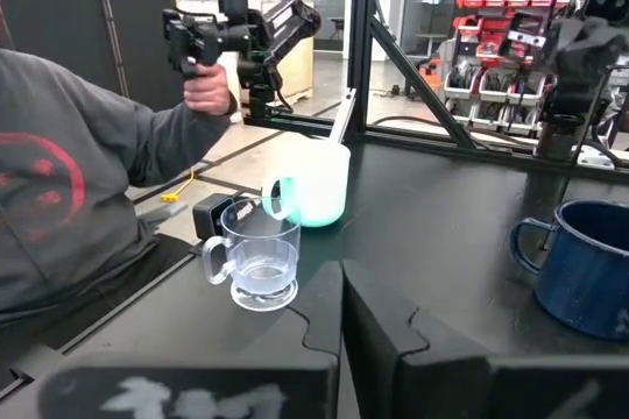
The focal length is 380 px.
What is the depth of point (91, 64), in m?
2.120
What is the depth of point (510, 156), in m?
0.653
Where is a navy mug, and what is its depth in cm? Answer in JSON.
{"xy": [605, 285], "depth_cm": 30.1}
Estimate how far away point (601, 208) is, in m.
0.355
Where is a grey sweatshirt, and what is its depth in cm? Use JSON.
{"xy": [42, 143], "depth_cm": 62.7}
